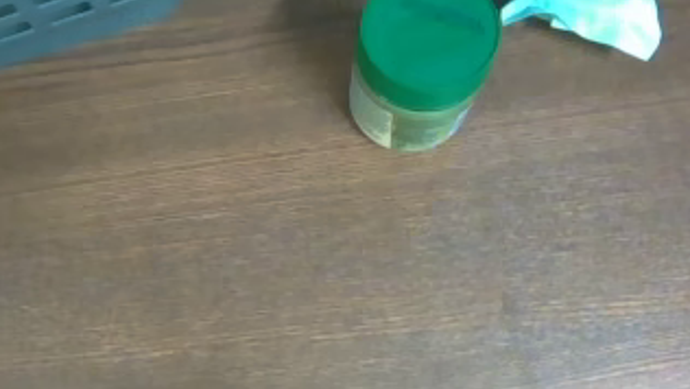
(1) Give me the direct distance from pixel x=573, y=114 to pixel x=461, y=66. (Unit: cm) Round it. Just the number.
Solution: 12
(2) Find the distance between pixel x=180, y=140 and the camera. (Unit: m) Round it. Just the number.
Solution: 0.42
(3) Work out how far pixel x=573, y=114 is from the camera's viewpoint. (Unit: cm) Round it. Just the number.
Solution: 44
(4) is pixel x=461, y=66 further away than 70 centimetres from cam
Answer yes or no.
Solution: no
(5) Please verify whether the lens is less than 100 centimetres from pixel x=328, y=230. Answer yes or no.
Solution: yes
